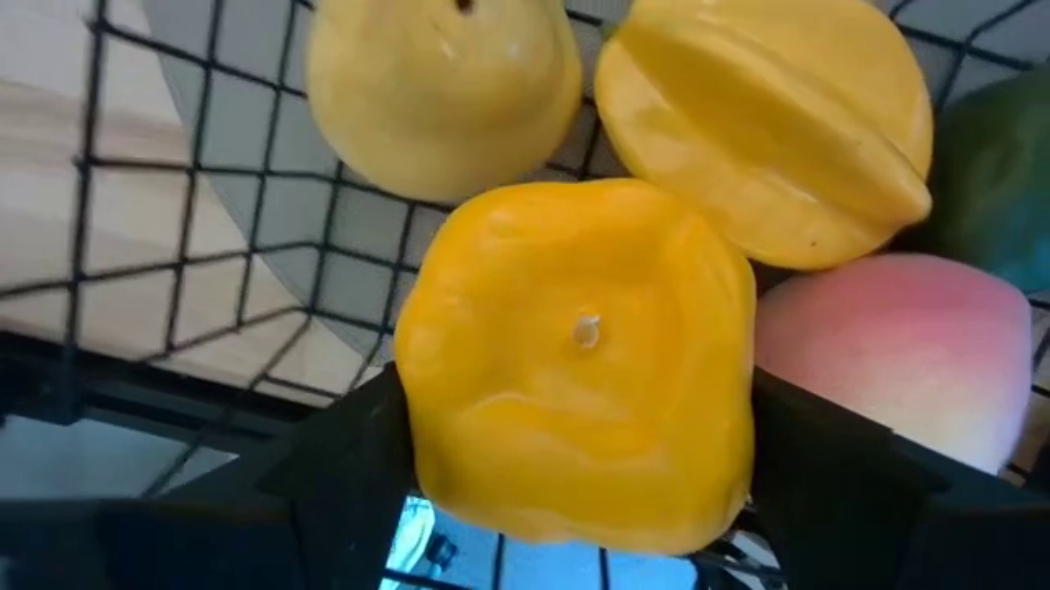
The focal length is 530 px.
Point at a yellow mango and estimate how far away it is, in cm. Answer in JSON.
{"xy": [763, 122], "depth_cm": 13.6}
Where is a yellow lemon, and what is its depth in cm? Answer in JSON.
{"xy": [443, 82], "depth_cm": 11.6}
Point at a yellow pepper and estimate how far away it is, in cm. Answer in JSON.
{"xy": [573, 385], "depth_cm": 9.2}
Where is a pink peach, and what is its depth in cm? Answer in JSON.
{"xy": [894, 361], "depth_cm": 13.0}
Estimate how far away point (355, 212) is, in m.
0.20
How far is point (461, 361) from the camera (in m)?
0.09
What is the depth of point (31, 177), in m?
0.20
